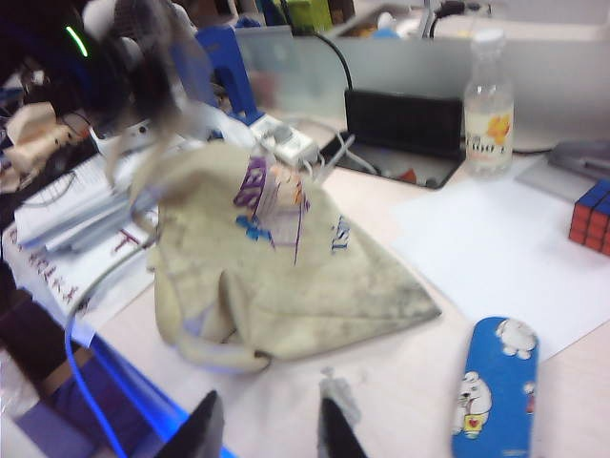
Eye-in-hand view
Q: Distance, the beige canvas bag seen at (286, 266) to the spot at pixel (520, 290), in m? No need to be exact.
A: approximately 0.27 metres
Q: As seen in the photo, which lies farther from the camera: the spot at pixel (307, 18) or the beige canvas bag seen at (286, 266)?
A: the spot at pixel (307, 18)
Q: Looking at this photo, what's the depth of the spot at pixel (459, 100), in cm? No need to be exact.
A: approximately 68 centimetres
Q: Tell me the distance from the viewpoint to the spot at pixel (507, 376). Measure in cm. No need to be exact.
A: approximately 39 centimetres
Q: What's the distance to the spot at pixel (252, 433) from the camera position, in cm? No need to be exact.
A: approximately 45 centimetres
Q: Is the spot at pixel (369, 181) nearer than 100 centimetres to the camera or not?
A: yep
